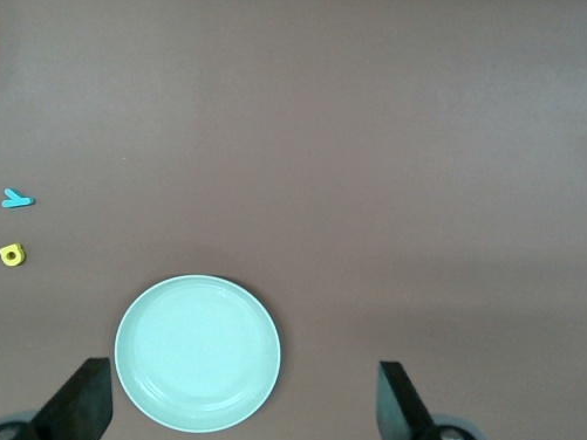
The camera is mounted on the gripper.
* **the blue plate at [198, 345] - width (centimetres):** 19.7
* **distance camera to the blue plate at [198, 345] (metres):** 0.557
